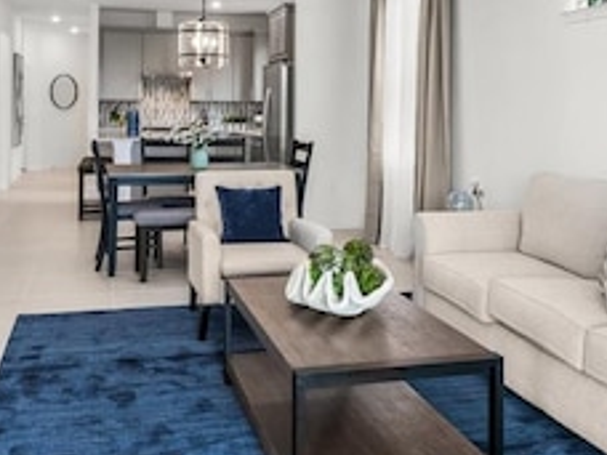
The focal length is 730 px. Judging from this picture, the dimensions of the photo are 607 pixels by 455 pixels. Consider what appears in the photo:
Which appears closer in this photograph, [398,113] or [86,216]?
[398,113]

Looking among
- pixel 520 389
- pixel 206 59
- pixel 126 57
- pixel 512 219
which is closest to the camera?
pixel 520 389

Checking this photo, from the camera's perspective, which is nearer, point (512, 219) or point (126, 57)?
point (512, 219)

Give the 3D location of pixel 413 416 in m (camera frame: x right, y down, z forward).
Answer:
(0.39, 0.67, 2.84)

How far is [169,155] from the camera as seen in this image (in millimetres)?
7616

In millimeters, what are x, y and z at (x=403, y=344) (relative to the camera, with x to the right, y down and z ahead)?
(328, 374, 2571)

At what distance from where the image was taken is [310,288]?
9.52ft

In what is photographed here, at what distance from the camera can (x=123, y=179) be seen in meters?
5.28

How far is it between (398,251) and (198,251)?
2895 millimetres

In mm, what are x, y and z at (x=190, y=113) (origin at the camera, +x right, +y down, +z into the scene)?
(-1891, -1932, 11743)

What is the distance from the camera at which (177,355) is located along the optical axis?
12.8 feet

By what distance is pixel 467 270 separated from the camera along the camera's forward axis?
3.76 meters

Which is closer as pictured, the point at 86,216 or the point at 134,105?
the point at 86,216

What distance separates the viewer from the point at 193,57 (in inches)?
271

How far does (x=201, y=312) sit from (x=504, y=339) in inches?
64.5

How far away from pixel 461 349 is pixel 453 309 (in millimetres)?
1444

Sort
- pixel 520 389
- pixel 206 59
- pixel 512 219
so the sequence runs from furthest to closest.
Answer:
1. pixel 206 59
2. pixel 512 219
3. pixel 520 389

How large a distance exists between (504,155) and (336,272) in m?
2.66

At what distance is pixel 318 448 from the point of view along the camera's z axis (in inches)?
101

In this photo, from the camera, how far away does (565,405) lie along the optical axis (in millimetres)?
3059

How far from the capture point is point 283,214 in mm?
4651

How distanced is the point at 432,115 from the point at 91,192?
5577 millimetres

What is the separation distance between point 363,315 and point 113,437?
3.55ft
